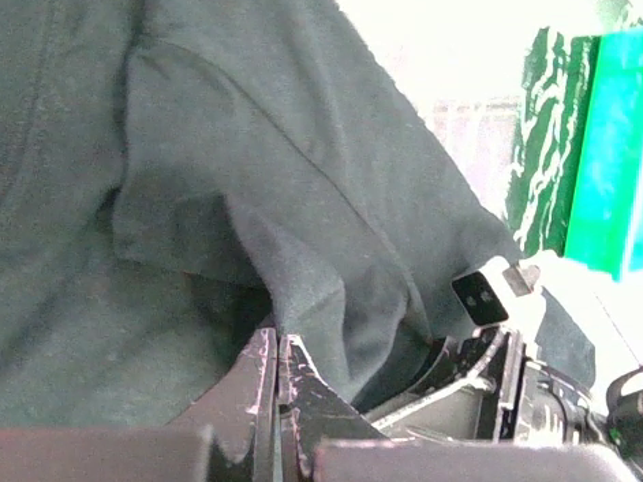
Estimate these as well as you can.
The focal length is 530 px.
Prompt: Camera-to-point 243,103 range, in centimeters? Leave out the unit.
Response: 23.9

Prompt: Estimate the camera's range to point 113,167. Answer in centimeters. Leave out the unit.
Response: 20.4

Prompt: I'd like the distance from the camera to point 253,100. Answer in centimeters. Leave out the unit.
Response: 24.2

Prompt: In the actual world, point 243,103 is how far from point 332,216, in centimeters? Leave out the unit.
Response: 8.9

